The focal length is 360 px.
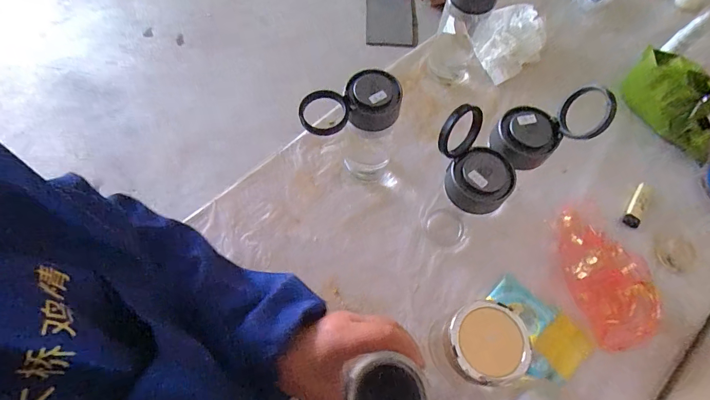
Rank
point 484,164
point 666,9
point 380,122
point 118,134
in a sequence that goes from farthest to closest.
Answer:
point 118,134, point 666,9, point 380,122, point 484,164

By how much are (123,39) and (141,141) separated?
50.7cm

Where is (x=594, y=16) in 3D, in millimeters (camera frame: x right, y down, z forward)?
(457, -349, 688)

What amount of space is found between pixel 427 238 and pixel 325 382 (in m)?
0.273

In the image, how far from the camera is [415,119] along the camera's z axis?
616mm

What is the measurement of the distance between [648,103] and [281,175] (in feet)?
1.973

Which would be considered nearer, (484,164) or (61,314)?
(61,314)

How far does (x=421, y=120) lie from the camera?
62.5 cm

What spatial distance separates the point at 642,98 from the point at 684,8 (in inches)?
11.25

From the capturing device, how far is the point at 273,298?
36.6 centimetres

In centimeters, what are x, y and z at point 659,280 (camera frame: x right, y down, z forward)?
(42.1, 11.1, 49.8)

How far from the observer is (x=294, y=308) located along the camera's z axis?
0.354 metres

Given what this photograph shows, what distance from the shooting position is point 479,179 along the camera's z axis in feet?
1.219

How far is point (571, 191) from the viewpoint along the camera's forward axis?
55.6 cm

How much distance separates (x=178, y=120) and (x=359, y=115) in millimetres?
1483

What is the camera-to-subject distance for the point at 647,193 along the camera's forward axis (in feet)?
1.788

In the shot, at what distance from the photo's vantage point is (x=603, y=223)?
0.540 metres

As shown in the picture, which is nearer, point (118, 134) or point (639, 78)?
point (639, 78)

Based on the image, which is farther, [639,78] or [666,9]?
[666,9]

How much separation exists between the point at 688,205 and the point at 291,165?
594 millimetres

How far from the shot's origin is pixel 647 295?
18.12 inches

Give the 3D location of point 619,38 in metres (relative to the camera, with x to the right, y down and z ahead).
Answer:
(0.507, -0.308, 0.691)

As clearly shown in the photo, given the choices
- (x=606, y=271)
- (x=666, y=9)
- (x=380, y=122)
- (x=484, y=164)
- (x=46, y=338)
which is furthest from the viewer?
(x=666, y=9)
